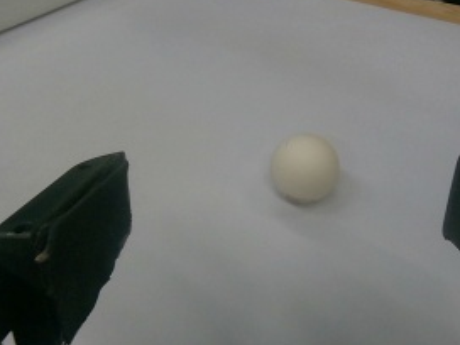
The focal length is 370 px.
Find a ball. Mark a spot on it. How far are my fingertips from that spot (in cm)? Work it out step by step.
Where the fingertips would meet: at (278, 173), depth ≈ 11.2 cm
Ball: at (305, 169), depth ≈ 19.8 cm
Ahead = object depth - fingertip depth = 19.8 - 11.2 = 8.6 cm
Right of the fingertips ≈ 2.1 cm
Down from the fingertips ≈ 0.3 cm
Straight-line distance = √(ahead² + right² + down²) = √(8.6² + 2.1² + 0.3²) = 8.9 cm
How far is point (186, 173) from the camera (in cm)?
24.2
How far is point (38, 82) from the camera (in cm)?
32.9
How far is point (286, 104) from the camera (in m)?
0.29
